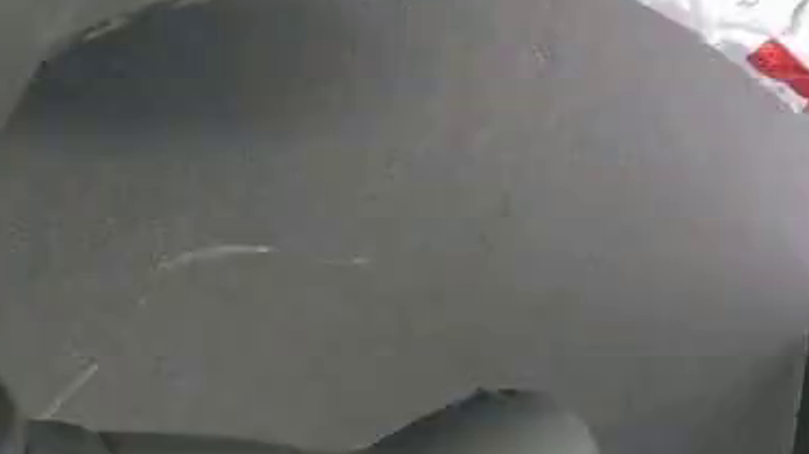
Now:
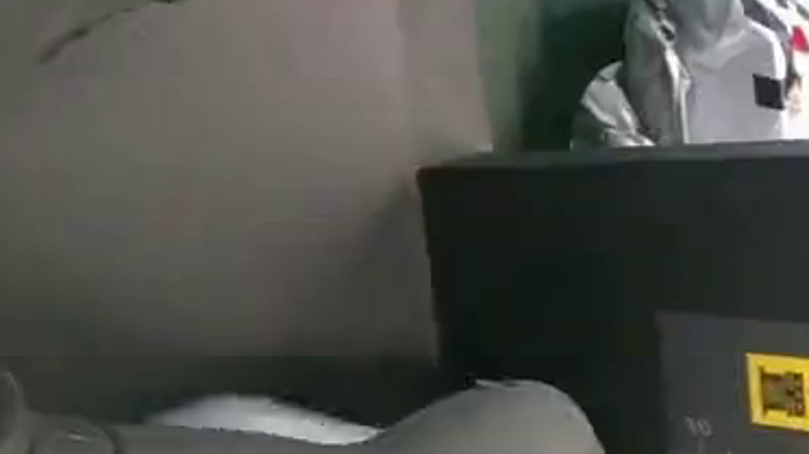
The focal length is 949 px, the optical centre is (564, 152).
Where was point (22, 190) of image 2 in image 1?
[524, 386]
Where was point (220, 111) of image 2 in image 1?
[678, 294]
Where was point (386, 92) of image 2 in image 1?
[805, 255]
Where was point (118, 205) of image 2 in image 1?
[586, 390]
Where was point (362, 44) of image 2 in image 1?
[798, 211]
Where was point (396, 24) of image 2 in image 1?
out of view
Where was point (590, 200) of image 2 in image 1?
out of view
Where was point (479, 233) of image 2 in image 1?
out of view
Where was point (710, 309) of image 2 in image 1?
out of view
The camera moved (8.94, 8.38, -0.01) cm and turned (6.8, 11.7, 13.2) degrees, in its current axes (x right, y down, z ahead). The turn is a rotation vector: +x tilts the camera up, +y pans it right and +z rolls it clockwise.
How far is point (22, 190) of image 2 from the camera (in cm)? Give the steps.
In image 1: (524, 386)
Lens distortion: small
Corrected for the turn = (524, 386) rotated by (-6.8, -11.7, -13.2) degrees = (394, 543)
Disparity in x = 394 - 22 = 372 px
Pixels from centre = 394 - 564 = -170 px
Depth = (focal length × move right - pixels from centre × move ahead) / disparity = (949 × 8.94 - (-170) × (-0.01)) / 372 = (8484.06 - 1.7) / 372 = 8482.36 / 372 = 22.8 cm
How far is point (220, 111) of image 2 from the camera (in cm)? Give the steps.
In image 1: (678, 294)
Lens distortion: small
Corrected for the turn = (678, 294) rotated by (-6.8, -11.7, -13.2) degrees = (528, 402)
Disparity in x = 528 - 220 = 308 px
Pixels from centre = 528 - 564 = -36 px
Depth = (focal length × move right - pixels from centre × move ahead) / disparity = (949 × 8.94 - (-36) × (-0.01)) / 308 = (8484.06 - 0.36) / 308 = 8483.7 / 308 = 27.5 cm
